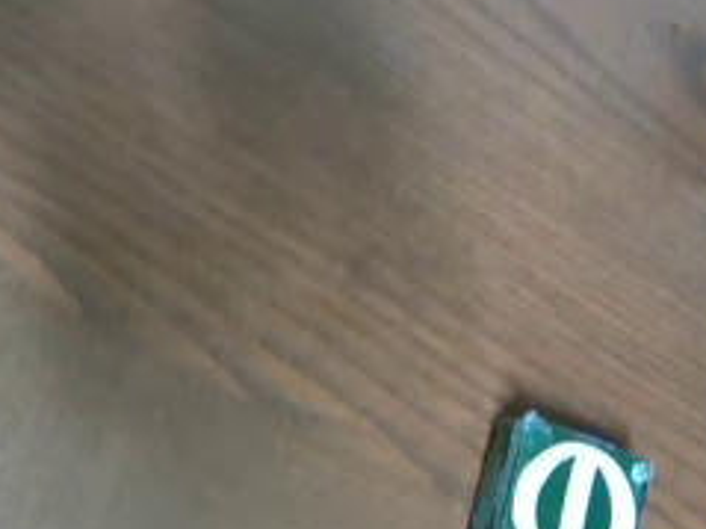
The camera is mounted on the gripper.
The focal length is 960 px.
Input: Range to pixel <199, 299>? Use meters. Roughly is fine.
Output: ~0.38 meters
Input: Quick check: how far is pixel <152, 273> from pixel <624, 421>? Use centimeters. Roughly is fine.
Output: ~22 centimeters
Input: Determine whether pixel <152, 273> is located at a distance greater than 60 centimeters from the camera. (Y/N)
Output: N
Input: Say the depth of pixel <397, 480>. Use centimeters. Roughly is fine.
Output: ~40 centimeters
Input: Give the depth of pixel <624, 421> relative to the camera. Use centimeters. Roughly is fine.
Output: ~44 centimeters
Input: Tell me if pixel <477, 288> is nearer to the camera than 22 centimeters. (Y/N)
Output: N
